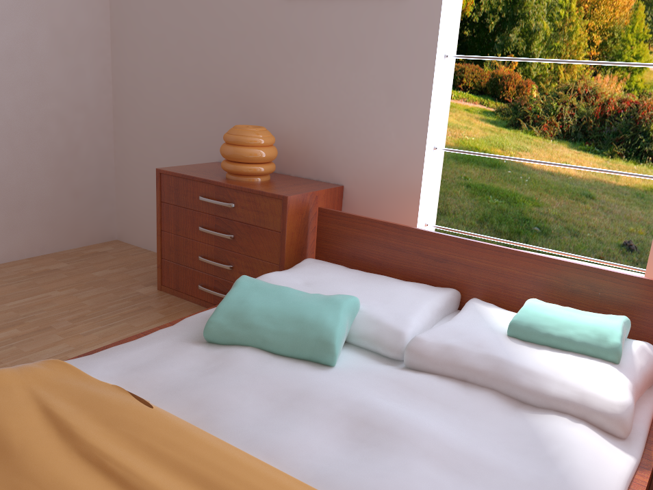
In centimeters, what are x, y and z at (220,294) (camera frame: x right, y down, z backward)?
(-49, 23, -279)

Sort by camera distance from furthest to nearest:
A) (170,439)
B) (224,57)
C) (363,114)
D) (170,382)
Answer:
(224,57) → (363,114) → (170,382) → (170,439)

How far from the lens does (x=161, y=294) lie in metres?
3.02

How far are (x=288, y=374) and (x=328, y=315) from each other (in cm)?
24

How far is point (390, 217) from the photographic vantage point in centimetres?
269

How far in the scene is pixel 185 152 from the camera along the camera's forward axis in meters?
3.37

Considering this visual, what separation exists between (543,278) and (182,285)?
1698mm

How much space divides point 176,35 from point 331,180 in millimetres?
1228

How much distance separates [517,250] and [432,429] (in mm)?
909

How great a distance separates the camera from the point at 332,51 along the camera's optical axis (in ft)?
8.87

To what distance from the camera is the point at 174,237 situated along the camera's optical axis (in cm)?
293

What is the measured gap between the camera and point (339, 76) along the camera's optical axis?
2.70 metres

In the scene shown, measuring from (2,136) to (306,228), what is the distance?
5.78 feet

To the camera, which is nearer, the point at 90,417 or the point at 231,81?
the point at 90,417

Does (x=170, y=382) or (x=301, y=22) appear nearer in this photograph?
(x=170, y=382)

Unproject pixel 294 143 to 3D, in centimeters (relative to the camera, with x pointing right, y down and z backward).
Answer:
(-15, -49, -292)

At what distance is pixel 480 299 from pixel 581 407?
76 centimetres

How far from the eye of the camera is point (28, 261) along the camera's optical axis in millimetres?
3358

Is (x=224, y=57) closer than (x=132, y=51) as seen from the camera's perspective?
Yes

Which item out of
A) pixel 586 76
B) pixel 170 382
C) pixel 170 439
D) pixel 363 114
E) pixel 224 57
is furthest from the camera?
pixel 586 76

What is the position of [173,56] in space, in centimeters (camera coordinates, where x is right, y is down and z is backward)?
(-83, -102, -328)

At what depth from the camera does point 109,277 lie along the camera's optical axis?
320 centimetres

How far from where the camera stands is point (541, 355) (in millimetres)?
1701
